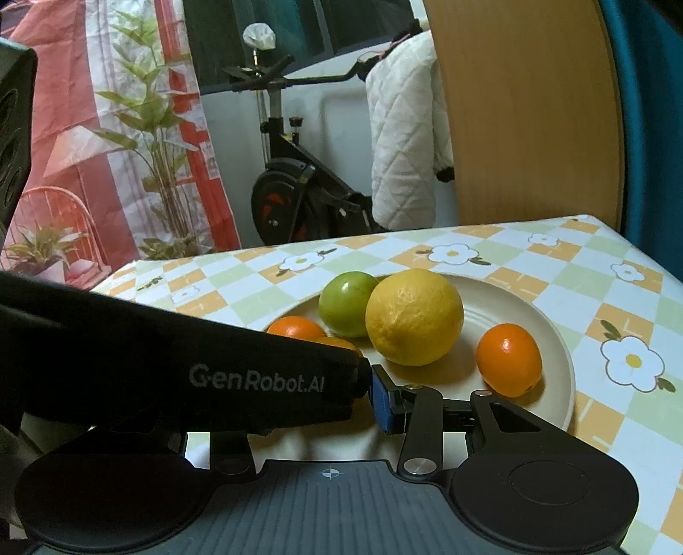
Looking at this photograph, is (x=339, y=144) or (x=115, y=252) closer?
(x=115, y=252)

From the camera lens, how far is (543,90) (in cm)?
32.5

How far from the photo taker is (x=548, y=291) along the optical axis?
22.7 cm

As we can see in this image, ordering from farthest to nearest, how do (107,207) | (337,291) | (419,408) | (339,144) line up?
(339,144), (107,207), (337,291), (419,408)

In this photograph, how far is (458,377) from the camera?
6.80 inches

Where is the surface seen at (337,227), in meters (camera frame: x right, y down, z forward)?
(0.037, -0.277, 1.224)

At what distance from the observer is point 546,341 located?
0.496 ft

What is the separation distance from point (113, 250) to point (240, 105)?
995 millimetres

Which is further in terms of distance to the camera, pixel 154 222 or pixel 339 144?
pixel 339 144

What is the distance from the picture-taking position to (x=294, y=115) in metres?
1.345

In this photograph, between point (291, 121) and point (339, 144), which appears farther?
point (339, 144)

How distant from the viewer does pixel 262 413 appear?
0.202 ft

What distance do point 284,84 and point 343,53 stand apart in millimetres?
338

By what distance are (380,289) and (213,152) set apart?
1.095 m

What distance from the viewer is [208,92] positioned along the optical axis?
1.228 metres

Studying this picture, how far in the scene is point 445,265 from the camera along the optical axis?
0.304 m

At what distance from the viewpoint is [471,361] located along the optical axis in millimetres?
179

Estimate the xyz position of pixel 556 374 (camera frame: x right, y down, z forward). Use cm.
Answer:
(11.9, 3.9, 13.2)

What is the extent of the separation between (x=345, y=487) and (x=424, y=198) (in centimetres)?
74.9

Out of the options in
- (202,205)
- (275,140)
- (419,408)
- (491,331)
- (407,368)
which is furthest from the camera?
(275,140)

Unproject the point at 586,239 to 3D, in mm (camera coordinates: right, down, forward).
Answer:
(313, -72, 288)

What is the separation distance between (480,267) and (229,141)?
146.6 centimetres

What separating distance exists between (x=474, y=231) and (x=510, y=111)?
0.236 meters
